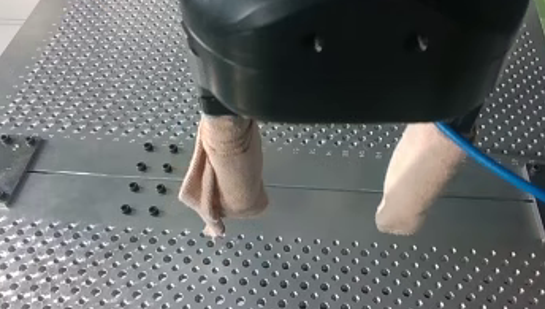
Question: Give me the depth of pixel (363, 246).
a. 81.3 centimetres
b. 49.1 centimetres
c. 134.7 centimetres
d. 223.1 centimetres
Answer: b. 49.1 centimetres

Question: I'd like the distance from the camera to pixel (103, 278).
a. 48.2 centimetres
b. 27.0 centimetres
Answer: a. 48.2 centimetres

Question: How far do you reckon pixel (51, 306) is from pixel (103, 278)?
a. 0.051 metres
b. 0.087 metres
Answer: a. 0.051 metres

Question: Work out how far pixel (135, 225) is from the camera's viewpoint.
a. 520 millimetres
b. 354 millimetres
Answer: a. 520 millimetres

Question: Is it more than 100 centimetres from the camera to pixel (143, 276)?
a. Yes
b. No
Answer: b. No

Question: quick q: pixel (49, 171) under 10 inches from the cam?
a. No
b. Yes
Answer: a. No

